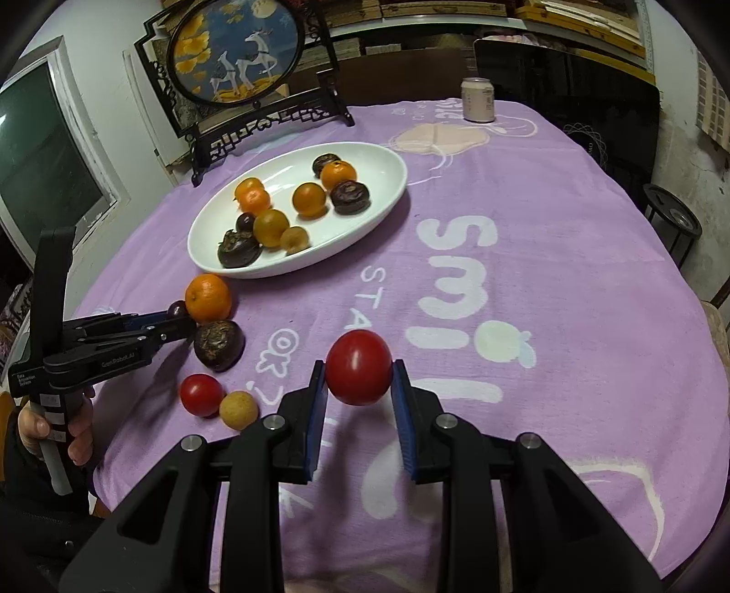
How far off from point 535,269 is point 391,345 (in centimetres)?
12.9

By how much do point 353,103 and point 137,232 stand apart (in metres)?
1.057

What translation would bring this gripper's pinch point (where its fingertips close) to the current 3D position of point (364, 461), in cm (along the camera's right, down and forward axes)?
(0.0, 5.4, 0.7)

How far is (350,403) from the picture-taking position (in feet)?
0.358

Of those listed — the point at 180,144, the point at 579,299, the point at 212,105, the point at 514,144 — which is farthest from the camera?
the point at 180,144

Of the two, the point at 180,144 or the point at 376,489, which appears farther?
the point at 180,144

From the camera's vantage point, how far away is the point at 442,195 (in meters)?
0.279

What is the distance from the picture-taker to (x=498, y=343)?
0.531ft

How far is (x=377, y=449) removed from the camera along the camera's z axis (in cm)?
14.0

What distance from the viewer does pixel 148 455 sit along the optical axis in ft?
0.482

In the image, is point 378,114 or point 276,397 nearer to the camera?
point 276,397

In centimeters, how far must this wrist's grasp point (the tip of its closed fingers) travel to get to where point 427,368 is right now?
5.4

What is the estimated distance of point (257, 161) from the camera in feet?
1.652

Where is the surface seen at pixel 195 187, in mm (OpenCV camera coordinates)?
(-381, -252, 526)

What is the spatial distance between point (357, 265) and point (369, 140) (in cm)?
31.4

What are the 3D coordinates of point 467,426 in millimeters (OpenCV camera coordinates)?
(31, 38, 73)

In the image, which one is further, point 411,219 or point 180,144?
point 180,144

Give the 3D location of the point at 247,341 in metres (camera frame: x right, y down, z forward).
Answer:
(-0.090, 0.035, 0.209)

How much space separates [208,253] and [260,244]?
6.4 cm

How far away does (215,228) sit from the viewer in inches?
12.26

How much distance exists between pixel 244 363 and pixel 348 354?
123 mm

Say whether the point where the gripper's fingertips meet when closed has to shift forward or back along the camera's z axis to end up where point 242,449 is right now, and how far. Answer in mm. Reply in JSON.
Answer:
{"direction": "back", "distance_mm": 66}

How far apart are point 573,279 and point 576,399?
9.9 centimetres

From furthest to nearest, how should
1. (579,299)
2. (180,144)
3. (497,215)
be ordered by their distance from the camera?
(180,144) → (497,215) → (579,299)

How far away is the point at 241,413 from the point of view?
0.495 feet

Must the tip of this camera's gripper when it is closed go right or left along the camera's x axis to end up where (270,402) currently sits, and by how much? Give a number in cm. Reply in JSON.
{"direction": "left", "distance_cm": 6.2}

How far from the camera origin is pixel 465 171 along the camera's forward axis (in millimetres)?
302
